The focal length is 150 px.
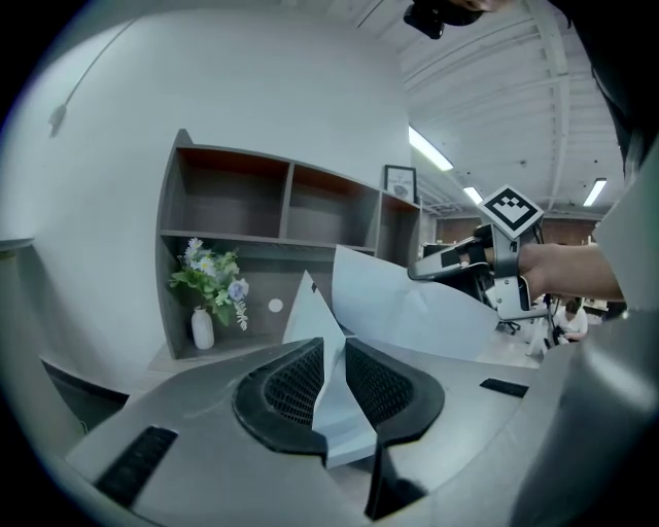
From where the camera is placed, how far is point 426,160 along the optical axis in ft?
7.68

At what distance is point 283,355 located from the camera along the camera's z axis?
7.5 cm

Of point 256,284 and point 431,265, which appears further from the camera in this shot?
point 256,284

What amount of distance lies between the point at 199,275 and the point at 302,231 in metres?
0.34

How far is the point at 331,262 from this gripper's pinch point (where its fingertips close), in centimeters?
48.5

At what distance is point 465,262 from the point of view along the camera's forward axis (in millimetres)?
154

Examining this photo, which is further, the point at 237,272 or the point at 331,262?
the point at 331,262

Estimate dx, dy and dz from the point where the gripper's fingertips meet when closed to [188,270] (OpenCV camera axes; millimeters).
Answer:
(-357, -36, 187)

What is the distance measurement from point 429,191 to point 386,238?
4153 mm

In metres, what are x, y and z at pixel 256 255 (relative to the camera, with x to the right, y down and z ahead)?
(-0.240, -0.023, 0.461)

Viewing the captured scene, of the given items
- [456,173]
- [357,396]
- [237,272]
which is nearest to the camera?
[357,396]

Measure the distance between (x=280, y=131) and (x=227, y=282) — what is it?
20.84 inches

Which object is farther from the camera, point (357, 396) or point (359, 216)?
point (359, 216)

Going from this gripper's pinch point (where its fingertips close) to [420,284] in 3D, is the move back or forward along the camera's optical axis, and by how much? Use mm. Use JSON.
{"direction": "forward", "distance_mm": 93}

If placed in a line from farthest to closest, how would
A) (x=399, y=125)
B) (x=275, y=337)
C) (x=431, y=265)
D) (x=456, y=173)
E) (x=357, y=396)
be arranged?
(x=456, y=173)
(x=399, y=125)
(x=275, y=337)
(x=431, y=265)
(x=357, y=396)

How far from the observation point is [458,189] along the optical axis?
121.56 inches

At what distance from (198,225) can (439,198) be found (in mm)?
5224

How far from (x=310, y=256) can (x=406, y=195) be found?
1.677 ft

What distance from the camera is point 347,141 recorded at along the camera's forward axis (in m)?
0.56

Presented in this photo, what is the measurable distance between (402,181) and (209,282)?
2.677ft

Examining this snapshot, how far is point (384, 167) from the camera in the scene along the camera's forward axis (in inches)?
26.11

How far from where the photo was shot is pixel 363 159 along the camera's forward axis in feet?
1.98

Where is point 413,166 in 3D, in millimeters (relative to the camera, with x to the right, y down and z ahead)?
(1623, -1962, 2642)

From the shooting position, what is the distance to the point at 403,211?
692 mm

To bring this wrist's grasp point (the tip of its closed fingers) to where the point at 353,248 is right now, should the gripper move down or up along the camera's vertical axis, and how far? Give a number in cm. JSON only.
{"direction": "up", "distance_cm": 9.8}

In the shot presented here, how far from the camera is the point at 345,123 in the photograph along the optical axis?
54.1 cm

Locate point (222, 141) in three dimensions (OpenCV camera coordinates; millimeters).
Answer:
(-352, -389, 358)
